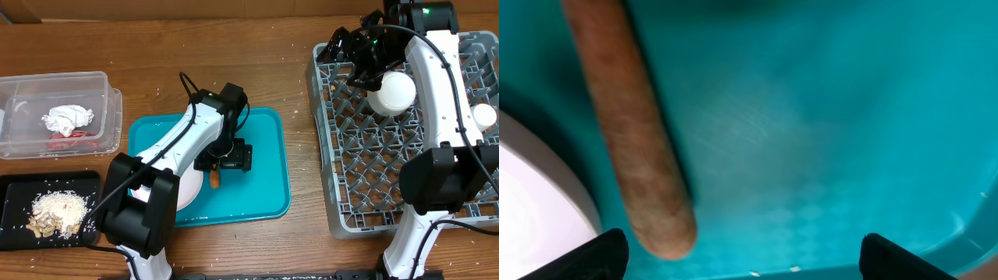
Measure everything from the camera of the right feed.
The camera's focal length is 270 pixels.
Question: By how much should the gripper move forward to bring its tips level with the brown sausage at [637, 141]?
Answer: 1.7 centimetres

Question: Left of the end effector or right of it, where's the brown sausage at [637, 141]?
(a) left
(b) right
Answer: a

